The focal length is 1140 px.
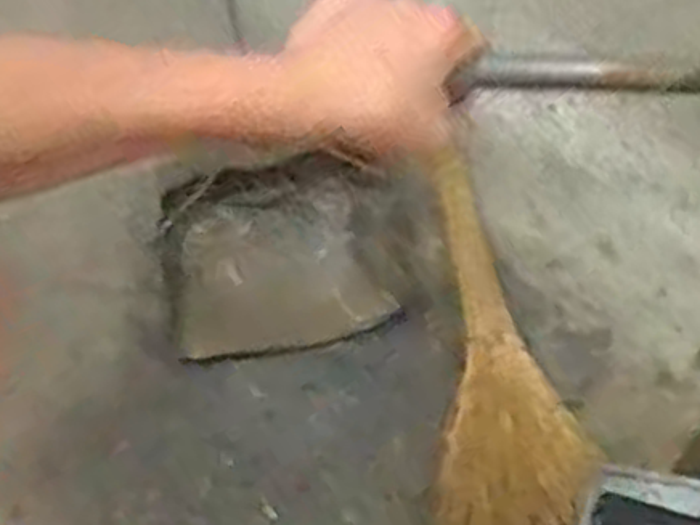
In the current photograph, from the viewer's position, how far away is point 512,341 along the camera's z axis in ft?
4.627

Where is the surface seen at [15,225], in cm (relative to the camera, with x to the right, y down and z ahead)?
(-41.7, -4.6, 145.0)

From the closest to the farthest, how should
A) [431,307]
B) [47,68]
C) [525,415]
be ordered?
[47,68]
[525,415]
[431,307]

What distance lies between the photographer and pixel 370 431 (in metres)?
1.460

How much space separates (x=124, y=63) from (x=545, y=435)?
1.014 meters

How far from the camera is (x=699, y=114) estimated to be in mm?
1665

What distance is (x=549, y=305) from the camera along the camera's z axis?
1511 mm

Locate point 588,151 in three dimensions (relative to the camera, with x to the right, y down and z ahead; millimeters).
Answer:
(325, -151, 1547)

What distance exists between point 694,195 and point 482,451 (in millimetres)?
633

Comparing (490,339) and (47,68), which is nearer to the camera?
(47,68)

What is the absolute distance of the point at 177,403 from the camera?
1478 mm

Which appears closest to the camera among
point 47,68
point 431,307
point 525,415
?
point 47,68

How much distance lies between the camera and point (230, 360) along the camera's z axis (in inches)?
59.27

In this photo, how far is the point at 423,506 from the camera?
4.535ft

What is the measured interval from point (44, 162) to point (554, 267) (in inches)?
46.61

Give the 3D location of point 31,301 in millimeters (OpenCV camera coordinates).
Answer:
(-409, 50, 1492)

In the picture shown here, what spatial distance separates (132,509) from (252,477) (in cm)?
15.0

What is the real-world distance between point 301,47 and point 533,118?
1.182 meters

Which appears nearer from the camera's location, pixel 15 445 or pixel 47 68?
pixel 47 68

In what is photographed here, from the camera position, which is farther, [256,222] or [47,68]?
[256,222]

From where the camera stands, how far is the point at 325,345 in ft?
4.952

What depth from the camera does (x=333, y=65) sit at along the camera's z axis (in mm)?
515

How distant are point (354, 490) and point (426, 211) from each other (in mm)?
412
